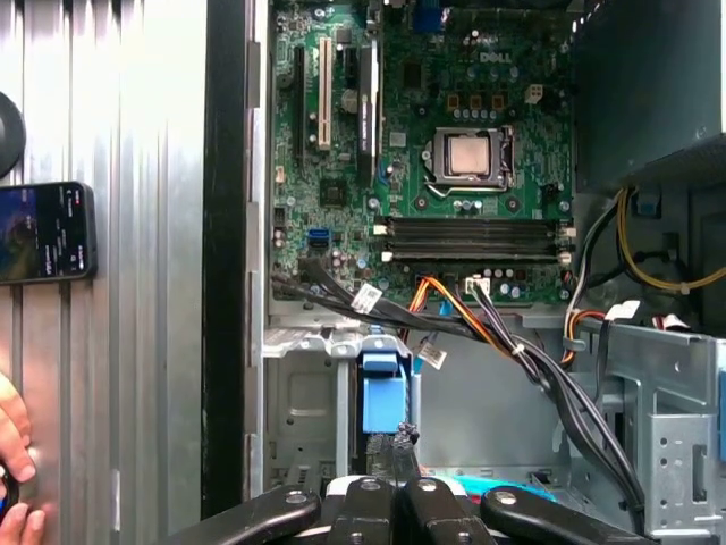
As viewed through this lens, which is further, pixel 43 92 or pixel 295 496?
pixel 43 92

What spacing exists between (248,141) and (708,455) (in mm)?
271

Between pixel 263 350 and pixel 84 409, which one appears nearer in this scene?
pixel 263 350

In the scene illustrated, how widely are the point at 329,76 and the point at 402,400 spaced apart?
0.257 metres

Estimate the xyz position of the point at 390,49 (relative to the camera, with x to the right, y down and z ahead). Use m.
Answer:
(0.023, -0.187, 0.366)

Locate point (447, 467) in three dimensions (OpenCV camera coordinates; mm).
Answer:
(72, 162, 381)

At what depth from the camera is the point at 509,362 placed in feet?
1.260

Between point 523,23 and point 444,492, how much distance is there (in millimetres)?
383

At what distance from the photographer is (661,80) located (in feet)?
0.894

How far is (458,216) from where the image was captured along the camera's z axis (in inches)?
14.35

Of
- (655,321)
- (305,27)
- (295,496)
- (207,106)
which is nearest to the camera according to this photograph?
(295,496)

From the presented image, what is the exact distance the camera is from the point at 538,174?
368mm

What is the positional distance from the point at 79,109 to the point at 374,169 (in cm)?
26.4

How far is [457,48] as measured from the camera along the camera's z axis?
366 mm

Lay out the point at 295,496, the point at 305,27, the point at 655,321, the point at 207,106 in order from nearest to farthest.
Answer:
1. the point at 295,496
2. the point at 207,106
3. the point at 655,321
4. the point at 305,27

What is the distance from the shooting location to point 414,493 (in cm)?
10.9

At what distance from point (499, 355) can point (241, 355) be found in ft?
0.829

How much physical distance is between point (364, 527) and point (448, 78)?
35.4 cm

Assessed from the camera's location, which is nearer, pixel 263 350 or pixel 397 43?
pixel 263 350

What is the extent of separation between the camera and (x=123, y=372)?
37.1cm

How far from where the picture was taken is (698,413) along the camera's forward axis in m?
0.221

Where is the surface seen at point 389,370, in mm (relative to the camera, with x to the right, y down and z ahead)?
(13, 45, 218)

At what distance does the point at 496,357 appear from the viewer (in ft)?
1.259
